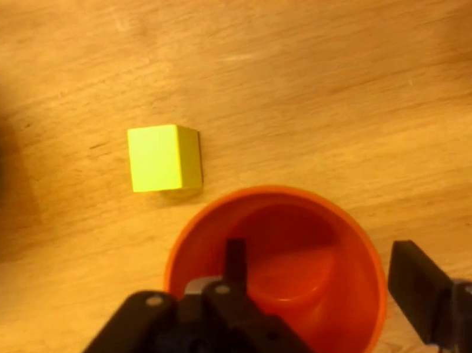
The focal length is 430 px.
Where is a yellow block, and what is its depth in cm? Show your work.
Pixel: (156, 158)
Endpoints: (129, 163), (200, 157)
Size in the image = √((200 - 129)² + (163 - 157)²) = 71 px
Physical size ≈ 4.0 cm
Depth = focal length × physical size / size in the image = 430 × 4.0 / 71 = 24.2 cm
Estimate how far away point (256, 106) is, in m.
0.250
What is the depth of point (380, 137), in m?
0.241
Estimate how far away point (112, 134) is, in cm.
26.4
